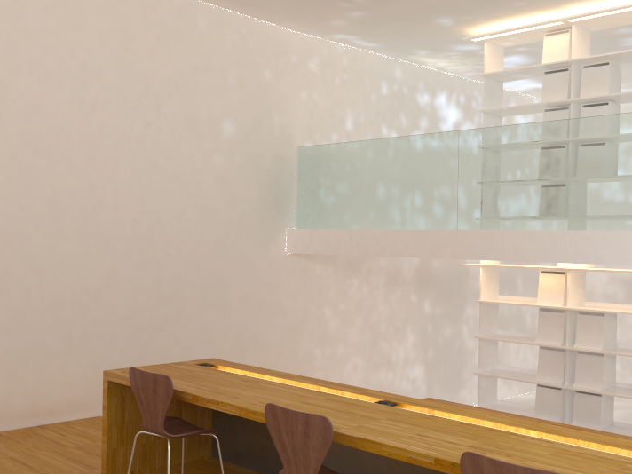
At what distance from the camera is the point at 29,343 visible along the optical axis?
18.4 feet

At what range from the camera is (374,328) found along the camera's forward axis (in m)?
8.13

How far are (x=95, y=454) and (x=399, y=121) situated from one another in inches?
193

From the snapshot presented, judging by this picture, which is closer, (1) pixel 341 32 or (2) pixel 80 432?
(2) pixel 80 432

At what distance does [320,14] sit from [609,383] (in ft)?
12.9

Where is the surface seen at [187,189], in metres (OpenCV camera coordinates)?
(-1.06, -0.39, 6.52)

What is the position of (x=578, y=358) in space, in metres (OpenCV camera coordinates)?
(2.20, 1.01, 6.54)

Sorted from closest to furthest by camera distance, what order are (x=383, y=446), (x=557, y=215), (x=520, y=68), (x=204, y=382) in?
(x=383, y=446)
(x=204, y=382)
(x=557, y=215)
(x=520, y=68)

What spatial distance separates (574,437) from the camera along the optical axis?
3.07 metres

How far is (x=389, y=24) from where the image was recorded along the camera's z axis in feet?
23.0

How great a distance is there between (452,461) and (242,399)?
4.17 ft

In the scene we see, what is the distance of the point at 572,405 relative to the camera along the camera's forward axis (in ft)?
21.8

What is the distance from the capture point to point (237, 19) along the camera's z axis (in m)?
6.86

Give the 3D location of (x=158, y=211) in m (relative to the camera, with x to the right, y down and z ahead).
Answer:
(-1.26, -0.20, 6.32)

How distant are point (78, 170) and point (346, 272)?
9.81 ft

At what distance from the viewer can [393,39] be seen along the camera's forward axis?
7542 mm

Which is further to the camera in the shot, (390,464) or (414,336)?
(414,336)

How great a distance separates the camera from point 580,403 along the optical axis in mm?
6522

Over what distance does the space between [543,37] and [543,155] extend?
2.00 meters

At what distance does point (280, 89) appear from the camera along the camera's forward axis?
284 inches

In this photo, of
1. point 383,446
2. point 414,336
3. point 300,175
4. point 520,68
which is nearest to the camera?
point 383,446

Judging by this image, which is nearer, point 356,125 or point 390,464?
point 390,464

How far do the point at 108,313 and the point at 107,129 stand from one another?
4.61 ft
